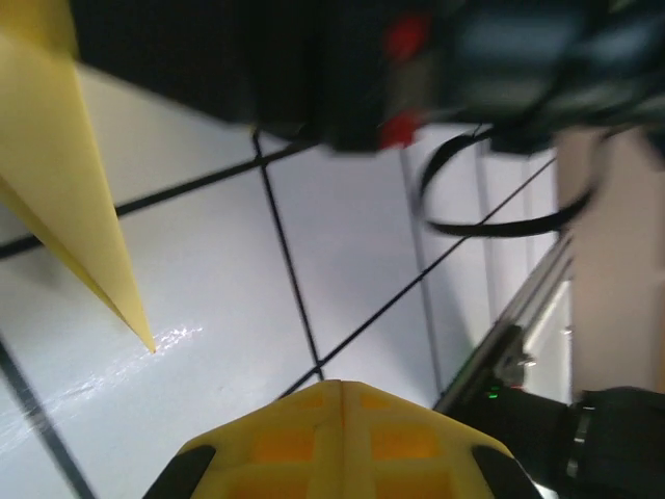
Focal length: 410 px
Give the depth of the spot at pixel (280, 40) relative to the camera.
The depth is 81mm.
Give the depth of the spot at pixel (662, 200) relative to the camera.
The depth is 462mm.
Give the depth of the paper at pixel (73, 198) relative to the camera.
The depth is 117mm.
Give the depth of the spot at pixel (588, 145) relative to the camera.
The depth is 484mm.
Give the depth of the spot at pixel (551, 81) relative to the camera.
The depth is 86mm.
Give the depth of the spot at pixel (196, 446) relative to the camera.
The depth is 64mm.
